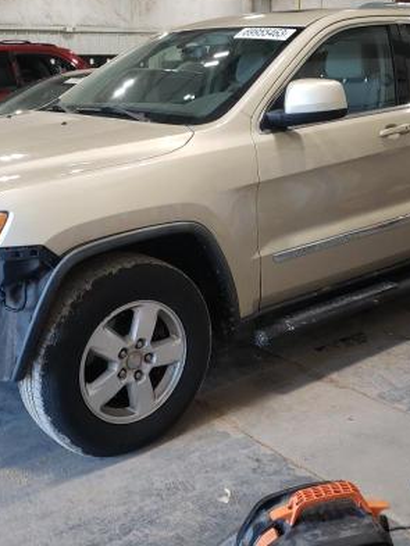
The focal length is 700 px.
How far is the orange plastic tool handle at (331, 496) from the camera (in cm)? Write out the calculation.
Edges: (268, 516), (387, 504)
True size ≈ 32.2 cm
Apparent size = √((387 − 268)² + (516 − 504)²) = 120 px
Depth = focal length × true size / apparent size = 700 × 32.2 / 120 = 187.8 cm
